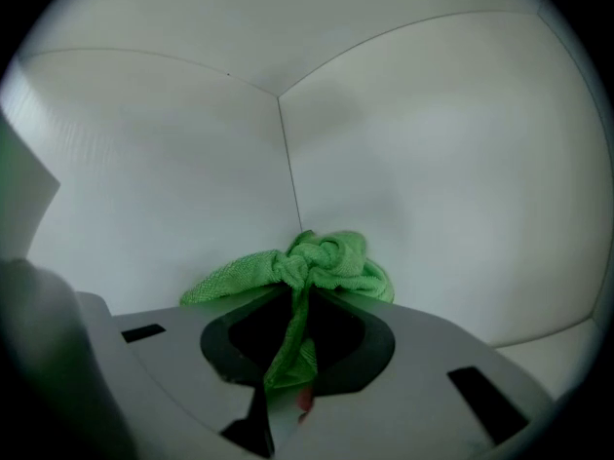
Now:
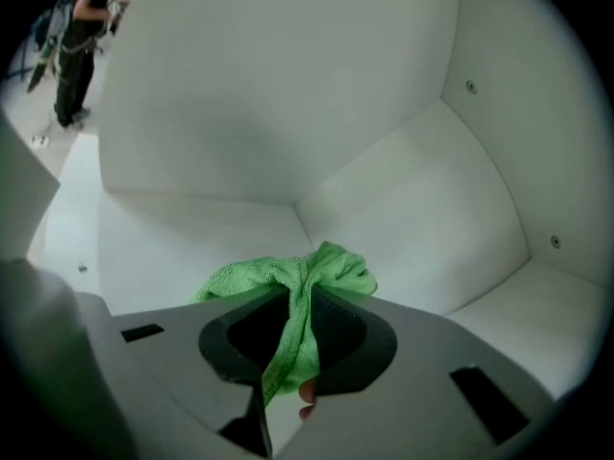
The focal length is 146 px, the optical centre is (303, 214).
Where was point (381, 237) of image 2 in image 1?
[415, 163]
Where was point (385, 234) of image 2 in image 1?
[425, 159]
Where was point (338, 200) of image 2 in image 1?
[347, 85]
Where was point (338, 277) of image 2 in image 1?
moved
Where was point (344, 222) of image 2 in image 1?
[349, 123]
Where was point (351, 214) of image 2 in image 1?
[365, 110]
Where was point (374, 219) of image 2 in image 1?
[409, 125]
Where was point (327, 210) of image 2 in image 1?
[325, 102]
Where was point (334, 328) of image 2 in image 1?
on the gripper
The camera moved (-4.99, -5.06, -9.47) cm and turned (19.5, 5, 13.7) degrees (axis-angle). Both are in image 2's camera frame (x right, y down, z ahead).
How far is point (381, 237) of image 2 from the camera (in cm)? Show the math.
Match in image 1: (415, 163)
Lens distortion: too large to triangulate
Depth by eye ≈ 18.8 cm
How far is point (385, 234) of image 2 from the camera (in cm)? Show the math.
Match in image 1: (425, 159)
Lens distortion: too large to triangulate
Depth by eye ≈ 18.5 cm
